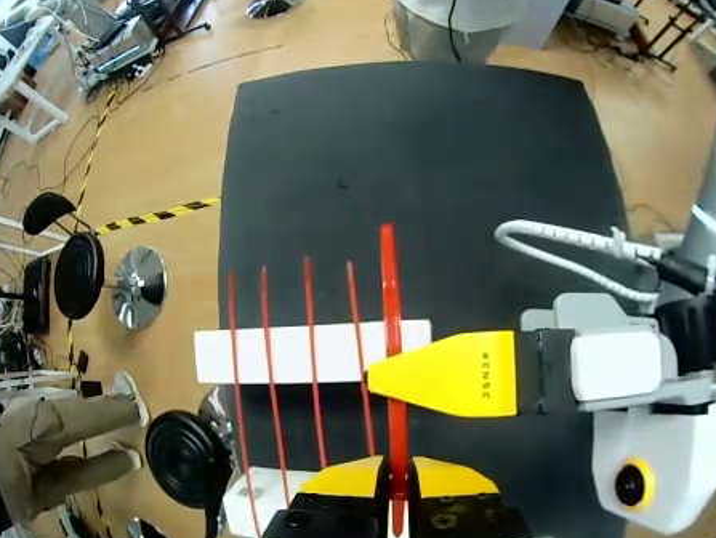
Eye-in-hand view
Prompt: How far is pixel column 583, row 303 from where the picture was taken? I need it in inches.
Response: Pixel column 583, row 303 sits about 4.3 in away.

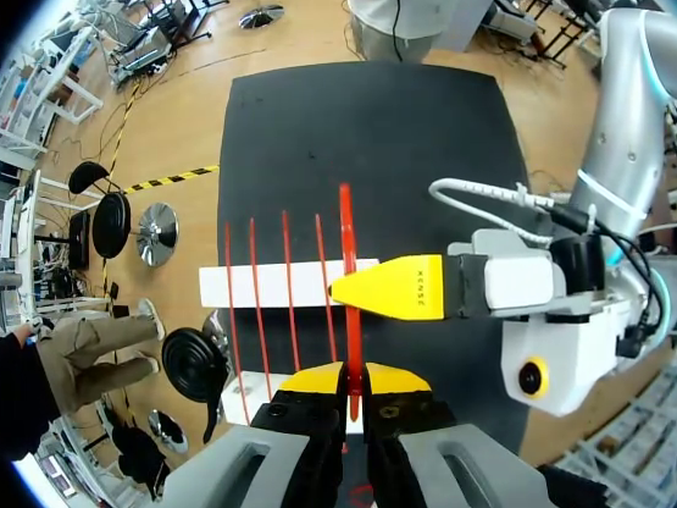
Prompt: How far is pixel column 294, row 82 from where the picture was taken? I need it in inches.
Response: Pixel column 294, row 82 sits about 19.5 in away.

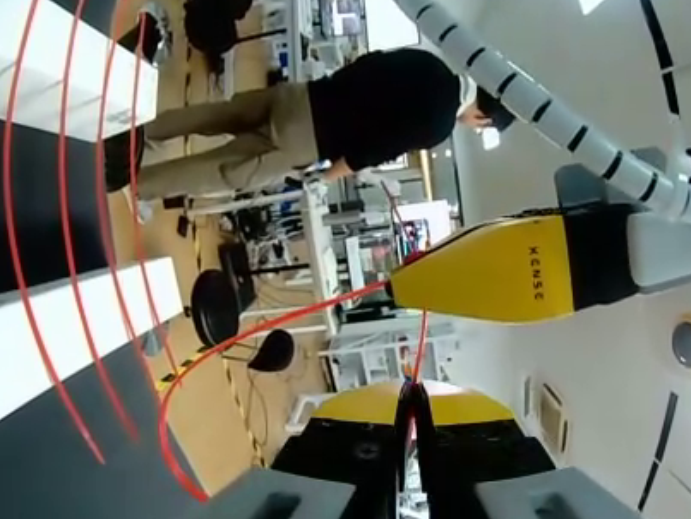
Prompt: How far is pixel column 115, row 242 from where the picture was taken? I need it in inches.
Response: Pixel column 115, row 242 sits about 51.6 in away.

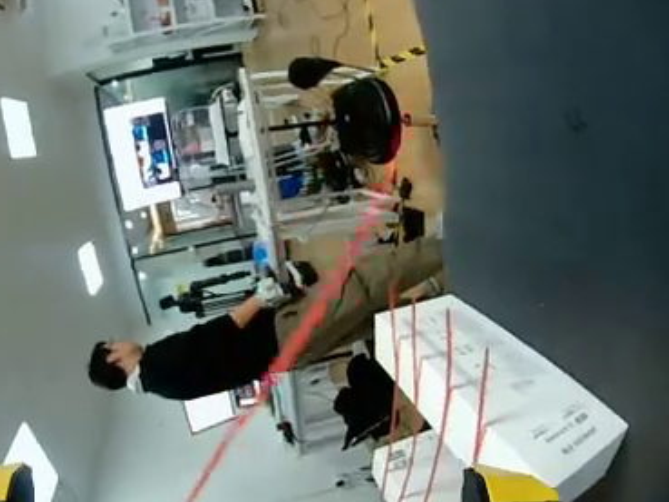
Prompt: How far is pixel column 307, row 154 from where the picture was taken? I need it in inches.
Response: Pixel column 307, row 154 sits about 114.8 in away.

